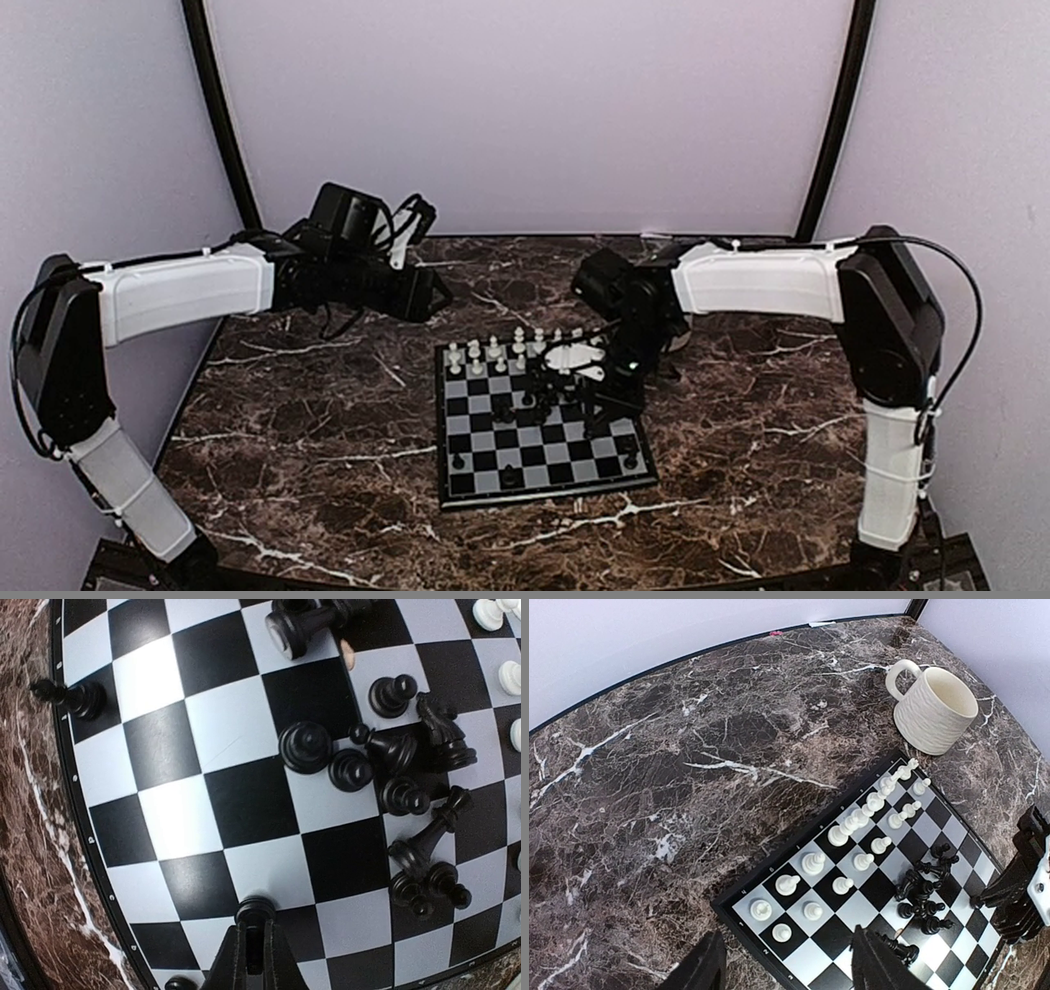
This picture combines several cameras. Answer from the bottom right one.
Query: in my own camera frame should I move up or down so I'm pointing straight at the cream mug @ 933,709
A) up B) down
Result: A) up
Query: Would you say the board @ 854,913 is less than 0.09 meters from the gripper's fingertips?
A) Yes B) No
Result: B) No
Query: Is the cream mug @ 933,709 left or right of the gripper, and by how much?
A) right: 0.18 meters B) left: 0.18 meters
Result: A) right: 0.18 meters
Query: How far should the end effector advance along its axis to be level with the cream mug @ 933,709?
A) 0.13 meters B) 0.93 meters C) 0.25 meters D) 0.48 meters
Result: C) 0.25 meters
